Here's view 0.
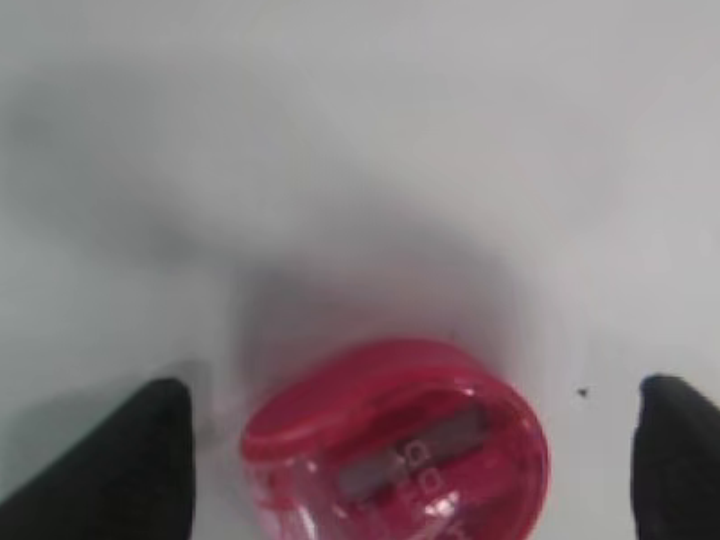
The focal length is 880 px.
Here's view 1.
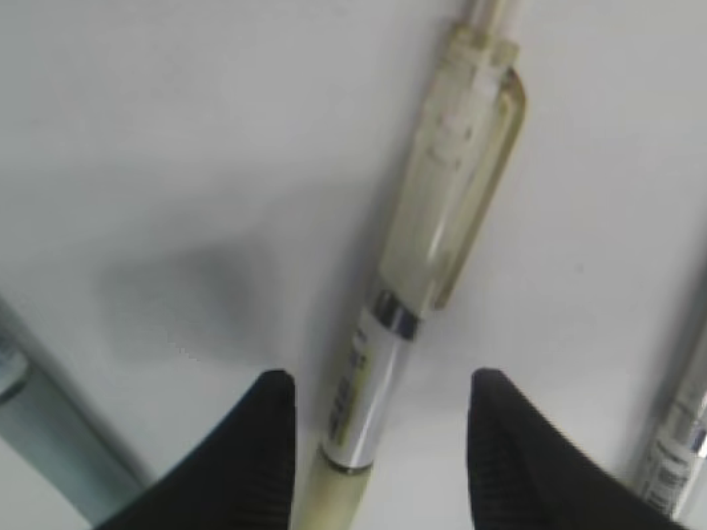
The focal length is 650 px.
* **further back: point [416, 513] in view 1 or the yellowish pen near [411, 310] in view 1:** point [416, 513] in view 1
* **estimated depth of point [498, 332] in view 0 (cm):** 14.1
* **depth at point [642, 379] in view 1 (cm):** 13.2
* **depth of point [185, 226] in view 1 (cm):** 11.4
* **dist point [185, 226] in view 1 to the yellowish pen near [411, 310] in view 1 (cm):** 4.1
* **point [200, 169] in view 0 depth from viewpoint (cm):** 12.4
